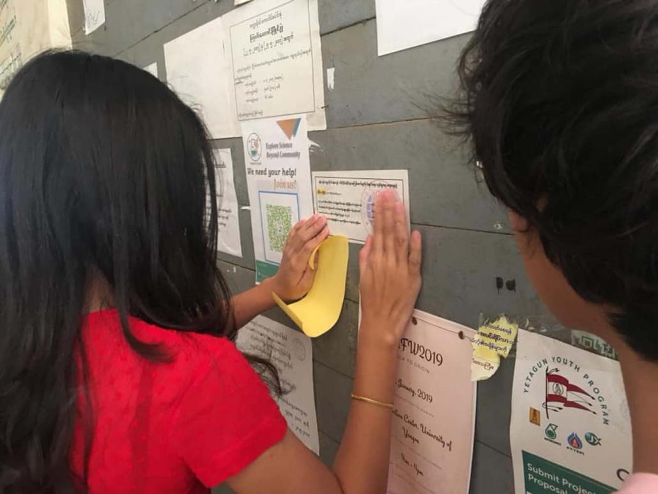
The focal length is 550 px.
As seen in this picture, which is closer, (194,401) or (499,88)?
(499,88)

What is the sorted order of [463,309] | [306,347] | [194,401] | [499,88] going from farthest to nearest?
1. [306,347]
2. [463,309]
3. [194,401]
4. [499,88]

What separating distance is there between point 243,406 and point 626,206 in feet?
1.34

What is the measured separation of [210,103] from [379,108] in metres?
0.51

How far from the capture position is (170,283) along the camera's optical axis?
2.09 ft

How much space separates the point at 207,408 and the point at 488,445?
356mm

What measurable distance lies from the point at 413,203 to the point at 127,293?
36 cm

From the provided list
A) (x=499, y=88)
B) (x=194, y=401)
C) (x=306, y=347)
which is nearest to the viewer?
(x=499, y=88)

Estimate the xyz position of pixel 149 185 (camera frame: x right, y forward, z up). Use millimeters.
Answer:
(-193, 593, 67)

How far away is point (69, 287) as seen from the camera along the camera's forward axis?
0.58 m

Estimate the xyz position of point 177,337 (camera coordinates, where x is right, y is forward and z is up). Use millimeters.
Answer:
(-160, 586, -96)

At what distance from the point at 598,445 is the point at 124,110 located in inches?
24.1

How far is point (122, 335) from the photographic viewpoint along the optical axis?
0.58m

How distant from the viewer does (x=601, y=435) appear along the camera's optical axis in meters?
0.58

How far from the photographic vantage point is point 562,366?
593 mm

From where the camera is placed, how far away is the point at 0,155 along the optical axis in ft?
1.90

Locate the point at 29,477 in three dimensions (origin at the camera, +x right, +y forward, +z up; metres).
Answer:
(-0.31, 0.57, -0.24)

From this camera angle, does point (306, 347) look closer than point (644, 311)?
No

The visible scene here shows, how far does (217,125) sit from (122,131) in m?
0.53

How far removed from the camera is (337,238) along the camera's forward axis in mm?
833

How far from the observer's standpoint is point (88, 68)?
0.60 metres

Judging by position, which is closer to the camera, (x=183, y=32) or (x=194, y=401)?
(x=194, y=401)

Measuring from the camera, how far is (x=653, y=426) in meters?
0.40
